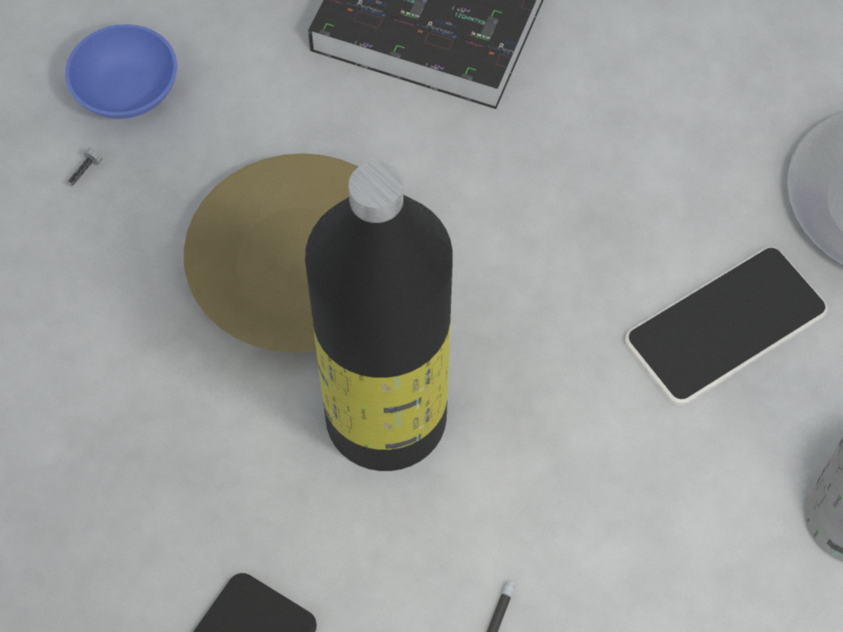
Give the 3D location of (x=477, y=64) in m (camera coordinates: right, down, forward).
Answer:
(0.044, -0.198, 1.263)

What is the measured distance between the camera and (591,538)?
43.76 inches

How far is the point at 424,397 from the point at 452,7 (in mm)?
389

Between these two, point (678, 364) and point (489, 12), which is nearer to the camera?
point (678, 364)

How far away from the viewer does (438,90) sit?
128.6 cm

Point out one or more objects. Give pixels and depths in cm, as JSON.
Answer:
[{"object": "bowl", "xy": [121, 71], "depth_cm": 129.0}, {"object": "bottle", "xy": [381, 321], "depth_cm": 92.9}]

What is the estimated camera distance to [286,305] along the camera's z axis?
119.2 centimetres

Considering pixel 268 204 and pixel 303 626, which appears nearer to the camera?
pixel 303 626

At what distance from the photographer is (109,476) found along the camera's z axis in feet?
3.715

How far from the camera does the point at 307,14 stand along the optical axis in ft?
4.337

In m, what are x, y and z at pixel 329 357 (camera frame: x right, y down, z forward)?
(-0.058, 0.026, 1.003)

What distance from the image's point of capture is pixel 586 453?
114.1 cm

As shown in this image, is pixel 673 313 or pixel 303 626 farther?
pixel 673 313

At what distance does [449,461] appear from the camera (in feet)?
3.734

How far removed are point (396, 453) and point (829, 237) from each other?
14.74 inches

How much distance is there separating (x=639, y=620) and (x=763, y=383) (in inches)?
8.07

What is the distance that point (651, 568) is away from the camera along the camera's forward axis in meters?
1.102

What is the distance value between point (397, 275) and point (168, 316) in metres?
0.330
